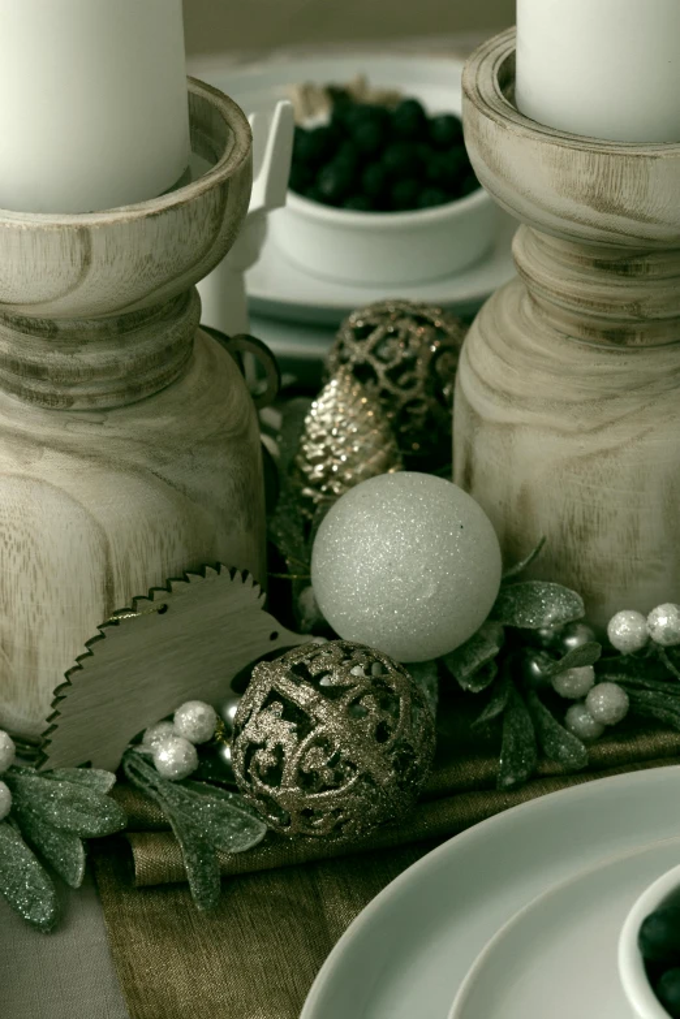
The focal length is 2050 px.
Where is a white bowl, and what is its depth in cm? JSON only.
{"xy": [384, 240], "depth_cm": 108.5}
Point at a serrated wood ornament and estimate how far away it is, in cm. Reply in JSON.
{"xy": [160, 663], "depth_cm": 77.3}
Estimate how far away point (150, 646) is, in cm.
76.6
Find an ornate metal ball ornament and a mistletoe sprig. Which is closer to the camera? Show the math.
Ornate metal ball ornament: at (331, 739), depth ≈ 71.9 cm
Mistletoe sprig: at (512, 674), depth ≈ 82.1 cm
Depths: 71.9 < 82.1
Answer: ornate metal ball ornament
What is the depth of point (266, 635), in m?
0.793
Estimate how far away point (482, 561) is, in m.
0.776
